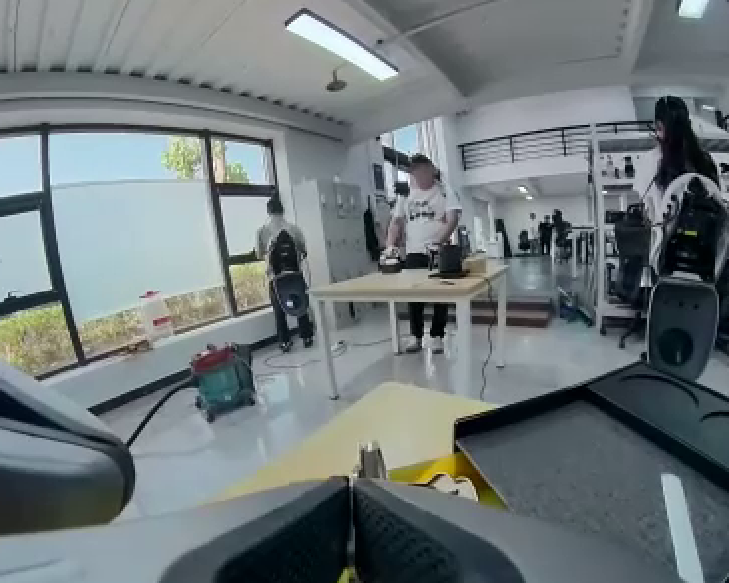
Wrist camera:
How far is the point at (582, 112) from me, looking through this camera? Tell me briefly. Looks like 9.31 m.
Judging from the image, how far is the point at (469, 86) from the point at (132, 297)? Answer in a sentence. It's about 11.95 m.
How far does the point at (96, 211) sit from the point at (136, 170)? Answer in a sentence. The distance is about 1.64 m.
